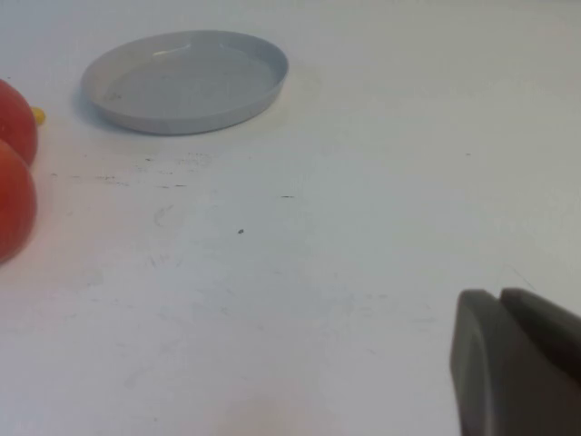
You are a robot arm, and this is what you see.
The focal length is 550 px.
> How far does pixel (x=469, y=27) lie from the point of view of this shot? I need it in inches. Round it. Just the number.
23
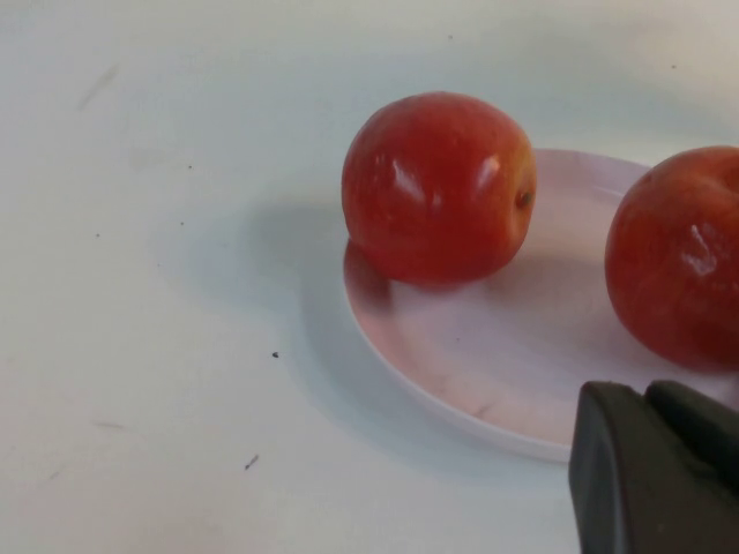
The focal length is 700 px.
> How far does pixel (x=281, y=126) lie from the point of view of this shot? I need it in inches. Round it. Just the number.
16
